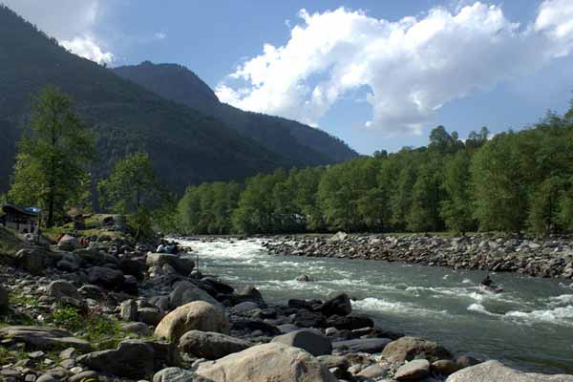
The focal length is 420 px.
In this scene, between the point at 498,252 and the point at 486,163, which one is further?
the point at 486,163

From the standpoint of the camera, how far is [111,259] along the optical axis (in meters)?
21.2

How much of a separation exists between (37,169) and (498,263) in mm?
37242

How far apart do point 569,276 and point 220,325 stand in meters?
29.5

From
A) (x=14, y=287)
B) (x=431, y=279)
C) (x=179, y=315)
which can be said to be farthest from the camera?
(x=431, y=279)

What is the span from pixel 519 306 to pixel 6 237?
23.5 meters

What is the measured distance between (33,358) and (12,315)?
9.56ft

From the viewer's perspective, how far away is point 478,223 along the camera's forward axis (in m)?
65.9

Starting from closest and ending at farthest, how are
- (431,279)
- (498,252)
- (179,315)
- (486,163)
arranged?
(179,315)
(431,279)
(498,252)
(486,163)

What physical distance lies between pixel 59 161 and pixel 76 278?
21.7 m

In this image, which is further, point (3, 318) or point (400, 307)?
point (400, 307)

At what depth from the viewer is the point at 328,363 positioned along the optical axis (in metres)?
8.17

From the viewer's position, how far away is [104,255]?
70.2 ft

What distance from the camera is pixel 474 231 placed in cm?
6875

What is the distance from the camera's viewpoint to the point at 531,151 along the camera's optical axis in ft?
194

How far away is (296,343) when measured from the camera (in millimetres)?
9562

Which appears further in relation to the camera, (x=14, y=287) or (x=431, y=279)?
(x=431, y=279)

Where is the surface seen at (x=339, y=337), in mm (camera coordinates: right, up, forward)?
(1730, -4784, 13867)

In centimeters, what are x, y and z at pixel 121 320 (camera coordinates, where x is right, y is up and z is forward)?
(-408, -320, 1052)

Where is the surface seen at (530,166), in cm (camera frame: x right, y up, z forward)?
(3347, 334, 5828)

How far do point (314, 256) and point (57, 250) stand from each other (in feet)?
110

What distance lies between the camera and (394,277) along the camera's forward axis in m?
31.4

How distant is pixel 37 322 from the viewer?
8609 mm
